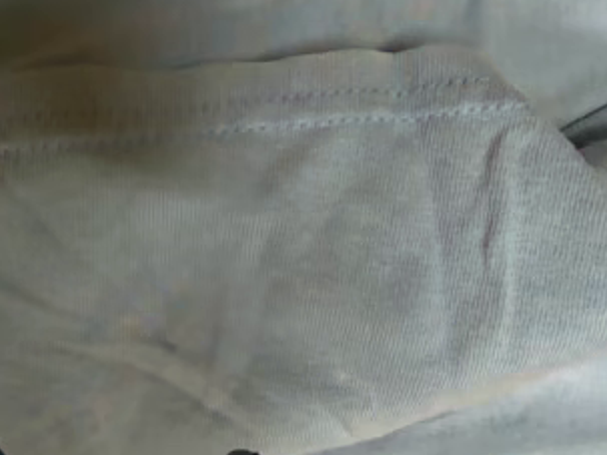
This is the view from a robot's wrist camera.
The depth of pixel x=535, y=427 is 20.3 cm.
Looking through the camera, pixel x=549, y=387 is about 20.1 cm away.
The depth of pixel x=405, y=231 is 15.9 cm.
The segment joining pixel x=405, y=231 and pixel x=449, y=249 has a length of 1.2 cm.
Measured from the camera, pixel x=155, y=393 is 16.8 cm away.
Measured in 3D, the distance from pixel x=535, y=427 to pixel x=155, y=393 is 11.8 cm.
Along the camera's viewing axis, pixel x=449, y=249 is 16.0 cm out.
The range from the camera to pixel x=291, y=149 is 15.4 cm.
